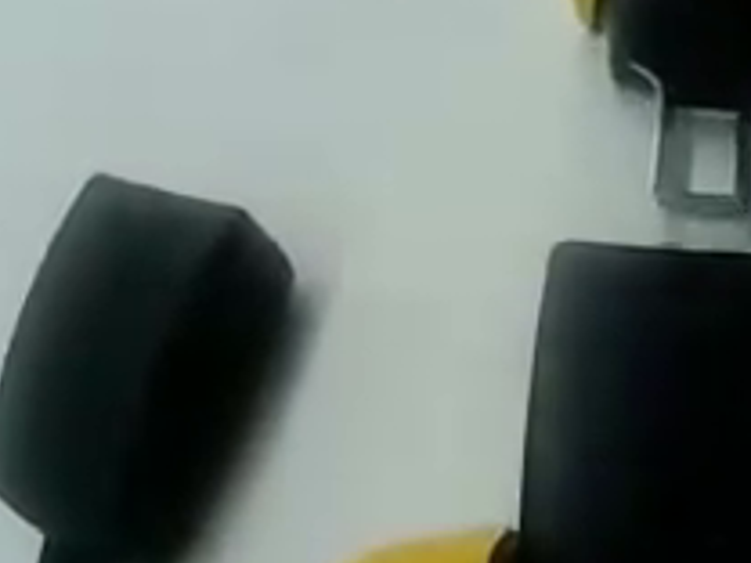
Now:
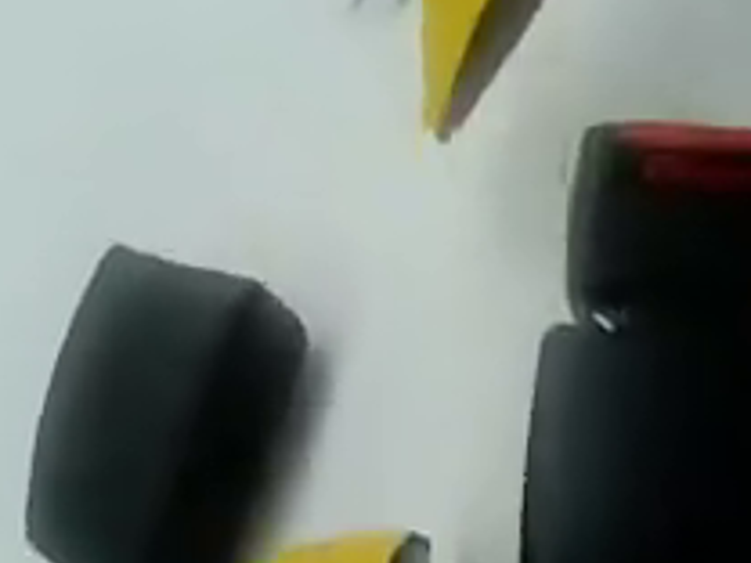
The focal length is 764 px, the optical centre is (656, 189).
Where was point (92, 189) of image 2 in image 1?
[84, 127]
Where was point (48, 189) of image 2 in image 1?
[41, 127]
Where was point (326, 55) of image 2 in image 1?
out of view
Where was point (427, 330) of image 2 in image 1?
[423, 269]
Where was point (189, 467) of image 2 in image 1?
[160, 400]
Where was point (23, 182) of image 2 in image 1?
[16, 121]
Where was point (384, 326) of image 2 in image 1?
[377, 264]
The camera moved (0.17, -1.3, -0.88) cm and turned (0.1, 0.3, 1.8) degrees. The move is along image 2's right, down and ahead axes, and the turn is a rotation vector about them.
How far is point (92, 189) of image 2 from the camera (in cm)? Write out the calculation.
In image 1: (84, 127)
Lens distortion: too large to triangulate
Estimated depth ≈ 18.9 cm
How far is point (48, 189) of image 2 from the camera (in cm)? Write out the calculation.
In image 1: (41, 127)
Lens distortion: too large to triangulate
Estimated depth ≈ 18.8 cm
